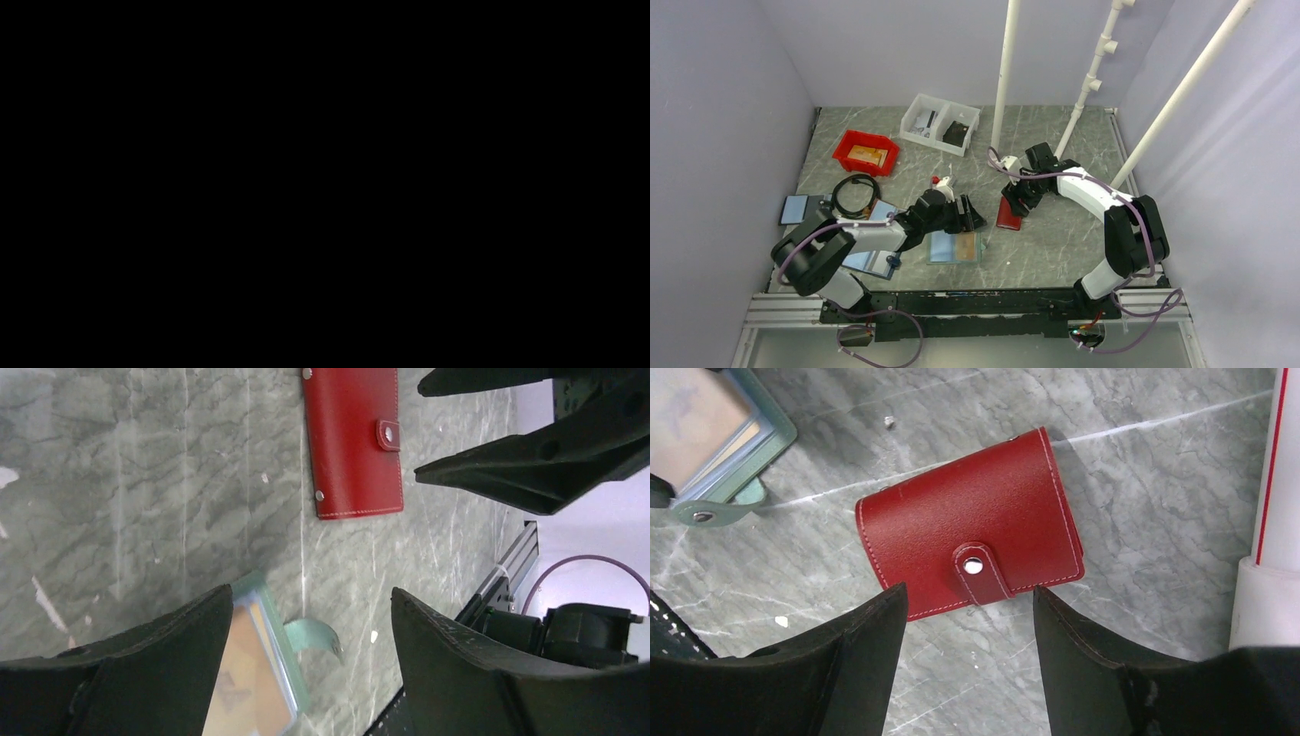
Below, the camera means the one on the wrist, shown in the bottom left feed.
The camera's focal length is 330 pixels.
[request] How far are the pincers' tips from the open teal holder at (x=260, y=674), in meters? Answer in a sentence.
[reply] I'd put it at 0.072 metres.
